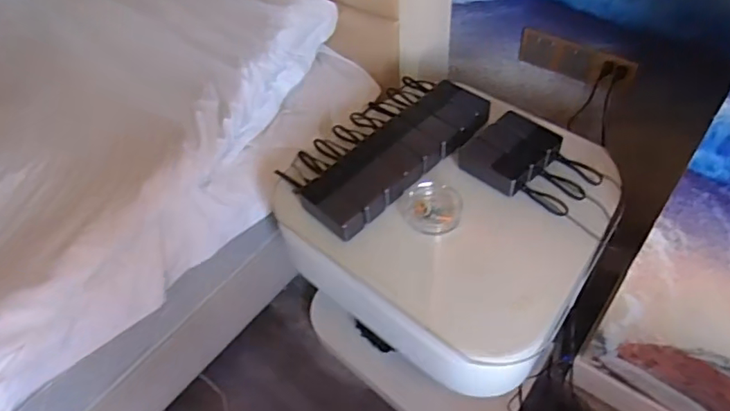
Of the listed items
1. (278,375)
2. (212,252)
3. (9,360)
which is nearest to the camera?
(9,360)

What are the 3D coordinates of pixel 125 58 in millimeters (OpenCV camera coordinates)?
(-566, -347, 1292)

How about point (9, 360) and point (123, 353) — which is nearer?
point (9, 360)

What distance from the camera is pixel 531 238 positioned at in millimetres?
974

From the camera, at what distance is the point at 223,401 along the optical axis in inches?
51.82

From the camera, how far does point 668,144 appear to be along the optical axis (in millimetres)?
1044

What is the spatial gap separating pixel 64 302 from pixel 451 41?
0.991m

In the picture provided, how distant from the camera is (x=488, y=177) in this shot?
1012 mm

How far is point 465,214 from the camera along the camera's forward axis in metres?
1.010

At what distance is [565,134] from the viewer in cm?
102.2

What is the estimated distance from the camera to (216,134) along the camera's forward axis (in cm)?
111.5

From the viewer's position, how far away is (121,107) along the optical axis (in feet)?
4.000

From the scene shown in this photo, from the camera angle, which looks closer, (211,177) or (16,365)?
(16,365)

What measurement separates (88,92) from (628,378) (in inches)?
53.31

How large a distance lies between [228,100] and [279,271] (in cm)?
43.1

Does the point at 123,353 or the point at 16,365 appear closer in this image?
the point at 16,365

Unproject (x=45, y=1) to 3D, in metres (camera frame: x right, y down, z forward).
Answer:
(-0.834, -0.531, 1.426)

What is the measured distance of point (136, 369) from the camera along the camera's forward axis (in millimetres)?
1110

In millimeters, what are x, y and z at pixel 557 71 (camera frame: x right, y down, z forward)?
(418, -289, 1175)

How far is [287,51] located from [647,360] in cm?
98.9

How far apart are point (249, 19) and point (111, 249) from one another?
0.557 m

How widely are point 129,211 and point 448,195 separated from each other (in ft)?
1.927

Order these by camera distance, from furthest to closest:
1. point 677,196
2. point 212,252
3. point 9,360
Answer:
point 212,252 > point 9,360 > point 677,196
